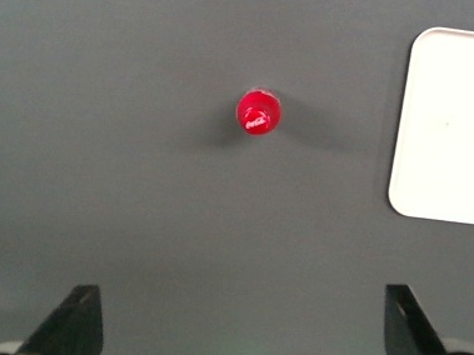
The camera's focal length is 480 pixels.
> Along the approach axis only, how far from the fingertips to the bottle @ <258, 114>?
Around 0.343 m
